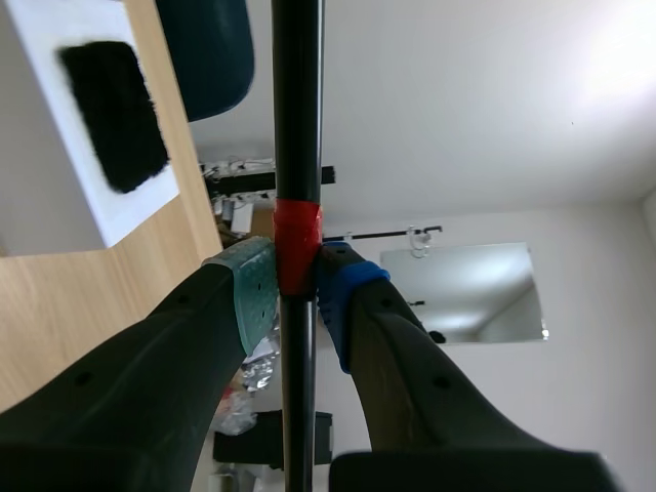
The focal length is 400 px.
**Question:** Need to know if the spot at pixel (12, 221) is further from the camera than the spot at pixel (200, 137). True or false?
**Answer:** False

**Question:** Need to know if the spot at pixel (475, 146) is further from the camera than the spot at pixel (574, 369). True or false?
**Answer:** False

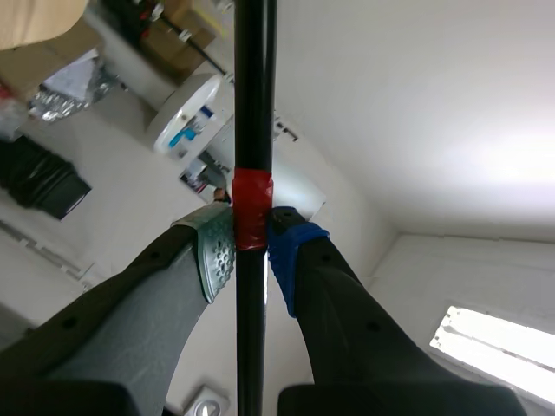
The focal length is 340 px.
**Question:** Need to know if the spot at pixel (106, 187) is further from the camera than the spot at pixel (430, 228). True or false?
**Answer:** False

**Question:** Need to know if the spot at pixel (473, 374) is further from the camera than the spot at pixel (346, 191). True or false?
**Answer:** False

